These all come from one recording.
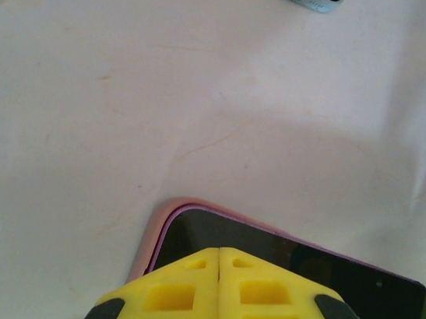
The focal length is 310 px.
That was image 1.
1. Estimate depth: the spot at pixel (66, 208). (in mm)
110
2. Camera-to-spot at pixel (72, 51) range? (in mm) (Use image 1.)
115
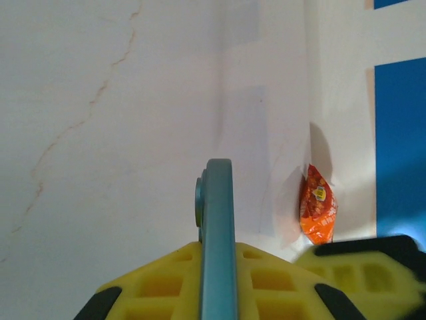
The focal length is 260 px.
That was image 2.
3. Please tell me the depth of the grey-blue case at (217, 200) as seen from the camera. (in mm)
82
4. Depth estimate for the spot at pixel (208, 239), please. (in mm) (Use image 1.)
122
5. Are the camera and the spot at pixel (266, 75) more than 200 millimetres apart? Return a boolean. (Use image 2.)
True
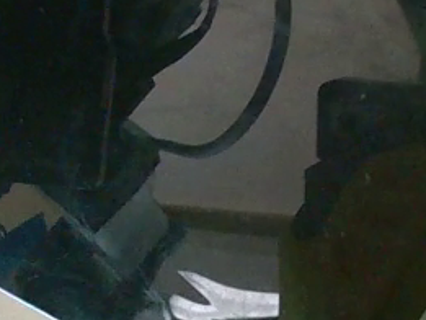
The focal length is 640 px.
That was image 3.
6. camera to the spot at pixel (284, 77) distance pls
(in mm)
86
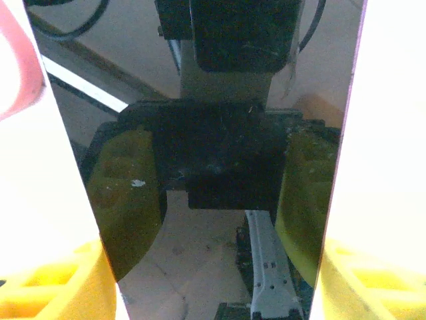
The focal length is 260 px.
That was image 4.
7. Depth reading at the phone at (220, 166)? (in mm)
86
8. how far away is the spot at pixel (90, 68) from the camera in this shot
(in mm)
77
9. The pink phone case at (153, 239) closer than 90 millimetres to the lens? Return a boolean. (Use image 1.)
False
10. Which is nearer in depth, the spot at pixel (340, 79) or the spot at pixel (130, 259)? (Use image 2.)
spot at pixel (130, 259)
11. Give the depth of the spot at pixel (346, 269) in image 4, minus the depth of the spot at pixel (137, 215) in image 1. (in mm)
-51
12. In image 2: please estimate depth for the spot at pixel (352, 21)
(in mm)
552
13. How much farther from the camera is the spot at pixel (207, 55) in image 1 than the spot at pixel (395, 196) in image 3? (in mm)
58
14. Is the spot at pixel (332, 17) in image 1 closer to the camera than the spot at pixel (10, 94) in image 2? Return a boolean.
False
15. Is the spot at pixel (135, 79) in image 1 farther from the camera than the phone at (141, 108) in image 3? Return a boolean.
True
